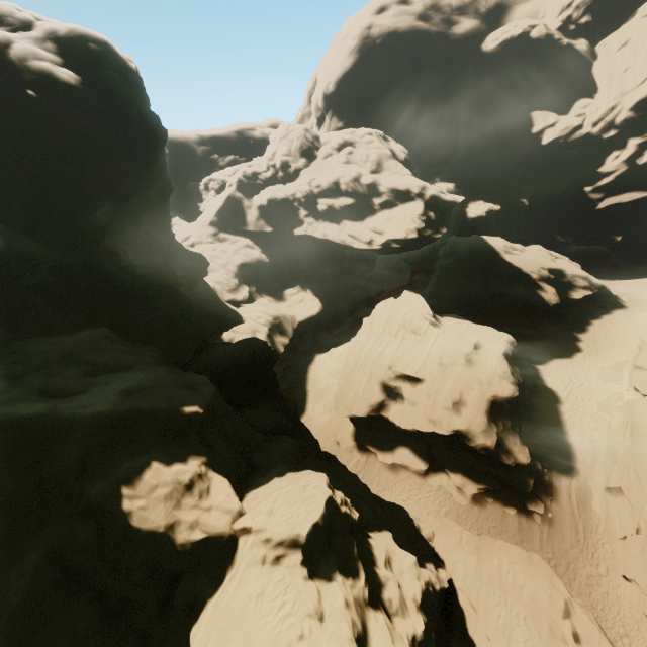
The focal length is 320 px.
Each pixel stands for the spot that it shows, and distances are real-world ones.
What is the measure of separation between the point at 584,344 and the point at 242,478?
3939 cm

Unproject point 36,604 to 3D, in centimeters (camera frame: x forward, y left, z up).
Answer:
(1109, 983, -962)

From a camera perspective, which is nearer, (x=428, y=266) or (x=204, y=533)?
(x=204, y=533)

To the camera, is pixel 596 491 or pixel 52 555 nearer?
pixel 52 555

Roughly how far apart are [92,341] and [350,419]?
804 inches

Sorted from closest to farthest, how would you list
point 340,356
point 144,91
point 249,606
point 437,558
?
point 249,606 < point 437,558 < point 144,91 < point 340,356

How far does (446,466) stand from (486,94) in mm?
81103

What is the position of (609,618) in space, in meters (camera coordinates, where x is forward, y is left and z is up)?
(17.95, -15.85, -16.35)

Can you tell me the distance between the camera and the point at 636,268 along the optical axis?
5909 cm

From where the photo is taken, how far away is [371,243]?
40531mm

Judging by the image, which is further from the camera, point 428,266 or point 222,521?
point 428,266

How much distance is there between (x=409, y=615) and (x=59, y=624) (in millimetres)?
12498

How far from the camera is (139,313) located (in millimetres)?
22734

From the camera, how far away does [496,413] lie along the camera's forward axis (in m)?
25.6

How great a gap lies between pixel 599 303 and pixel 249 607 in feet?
168

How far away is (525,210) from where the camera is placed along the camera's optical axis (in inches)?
2490

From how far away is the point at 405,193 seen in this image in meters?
41.9

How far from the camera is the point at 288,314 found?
4312 centimetres

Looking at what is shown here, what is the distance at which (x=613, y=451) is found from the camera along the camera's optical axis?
24516 millimetres

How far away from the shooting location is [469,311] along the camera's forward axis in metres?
45.8

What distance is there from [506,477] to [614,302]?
33.5 meters

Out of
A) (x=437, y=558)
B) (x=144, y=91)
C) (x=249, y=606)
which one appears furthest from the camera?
(x=144, y=91)

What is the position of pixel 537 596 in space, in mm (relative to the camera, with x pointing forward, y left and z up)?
(15250, -10079, -12891)
